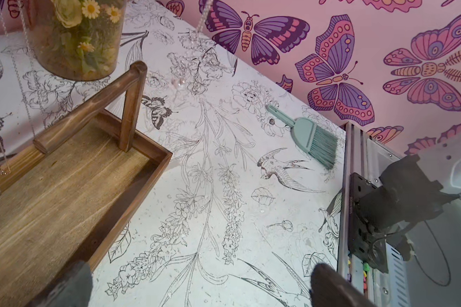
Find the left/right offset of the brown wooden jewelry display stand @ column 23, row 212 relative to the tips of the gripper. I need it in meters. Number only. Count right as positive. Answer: -0.213
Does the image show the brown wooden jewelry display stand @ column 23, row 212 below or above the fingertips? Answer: above
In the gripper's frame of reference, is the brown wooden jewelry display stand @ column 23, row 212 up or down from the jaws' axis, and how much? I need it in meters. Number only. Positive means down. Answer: 0.109
